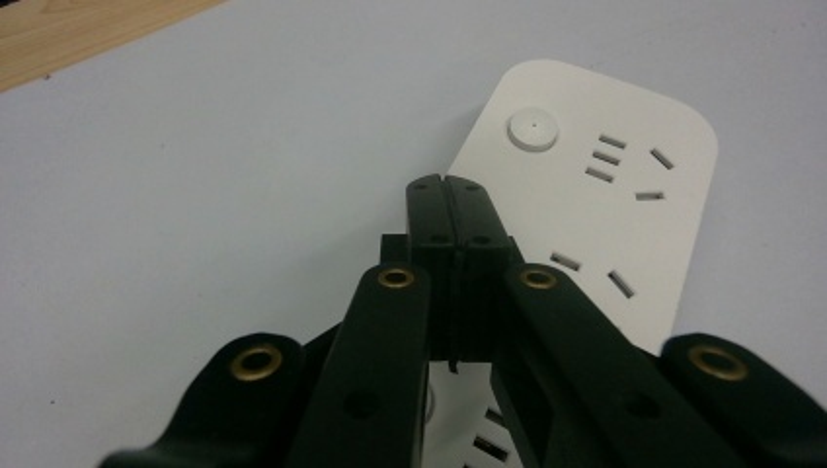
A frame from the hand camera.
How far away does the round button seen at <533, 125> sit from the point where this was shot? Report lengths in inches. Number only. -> 5
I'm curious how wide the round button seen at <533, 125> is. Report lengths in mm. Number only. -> 15
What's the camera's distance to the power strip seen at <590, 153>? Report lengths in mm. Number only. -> 125
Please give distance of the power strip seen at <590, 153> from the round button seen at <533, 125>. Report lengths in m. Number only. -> 0.02
